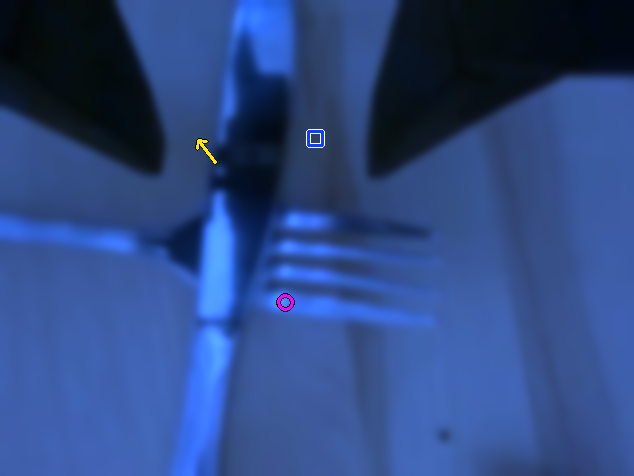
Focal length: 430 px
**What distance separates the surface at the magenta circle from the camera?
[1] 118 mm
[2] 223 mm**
[1]

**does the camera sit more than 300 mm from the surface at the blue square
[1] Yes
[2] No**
[2]

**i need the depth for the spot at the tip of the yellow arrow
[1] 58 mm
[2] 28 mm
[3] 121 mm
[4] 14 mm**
[3]

